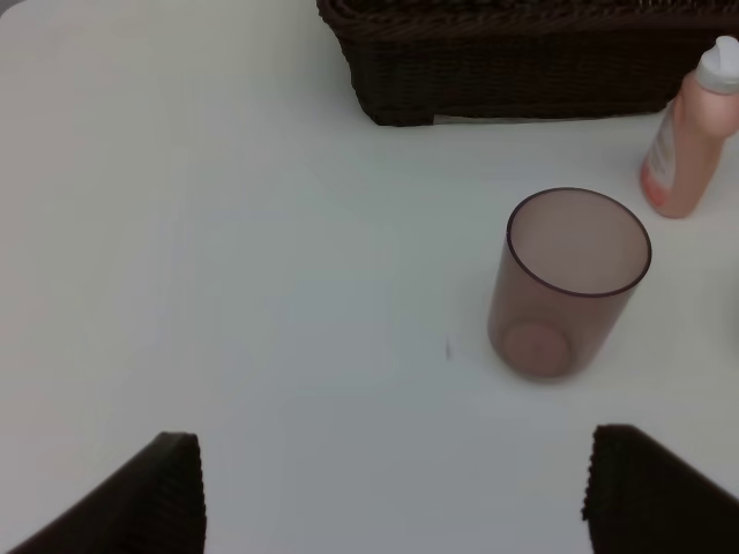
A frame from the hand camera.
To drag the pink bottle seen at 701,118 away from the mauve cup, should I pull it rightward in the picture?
yes
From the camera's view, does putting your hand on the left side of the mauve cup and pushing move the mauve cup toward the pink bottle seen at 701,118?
yes
